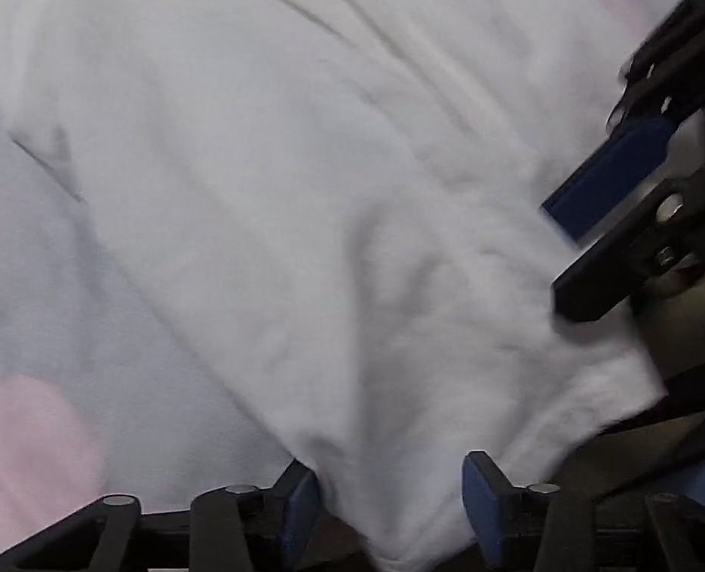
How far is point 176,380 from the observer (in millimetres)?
207

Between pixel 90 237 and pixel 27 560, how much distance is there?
184mm

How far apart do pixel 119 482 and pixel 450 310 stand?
0.138m

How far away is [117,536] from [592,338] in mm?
162

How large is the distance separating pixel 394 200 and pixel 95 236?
13.0 cm

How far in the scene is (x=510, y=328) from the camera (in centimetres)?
18.2

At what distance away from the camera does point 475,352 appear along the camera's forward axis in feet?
0.593

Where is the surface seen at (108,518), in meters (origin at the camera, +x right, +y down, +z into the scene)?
(-0.044, 0.040, 0.086)

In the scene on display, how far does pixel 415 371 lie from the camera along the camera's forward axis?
0.583 feet

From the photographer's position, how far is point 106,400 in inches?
8.02

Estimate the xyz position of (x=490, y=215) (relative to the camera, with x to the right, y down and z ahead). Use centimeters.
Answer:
(4.9, -2.6, 19.5)

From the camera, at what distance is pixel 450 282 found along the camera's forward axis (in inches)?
7.41

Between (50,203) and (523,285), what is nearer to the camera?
(523,285)

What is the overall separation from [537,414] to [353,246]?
0.084 meters

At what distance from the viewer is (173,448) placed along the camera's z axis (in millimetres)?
197

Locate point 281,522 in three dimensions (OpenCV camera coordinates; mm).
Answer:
(-14, 44, 99)

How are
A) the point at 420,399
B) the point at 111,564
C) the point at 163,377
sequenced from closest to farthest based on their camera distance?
the point at 111,564
the point at 420,399
the point at 163,377

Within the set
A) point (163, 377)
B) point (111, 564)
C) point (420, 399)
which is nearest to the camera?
point (111, 564)

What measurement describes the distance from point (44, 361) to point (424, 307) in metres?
0.158

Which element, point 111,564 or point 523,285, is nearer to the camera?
point 111,564

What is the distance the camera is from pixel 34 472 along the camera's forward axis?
0.190 metres

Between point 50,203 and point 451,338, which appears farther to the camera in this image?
point 50,203

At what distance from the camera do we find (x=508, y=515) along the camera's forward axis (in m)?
0.097
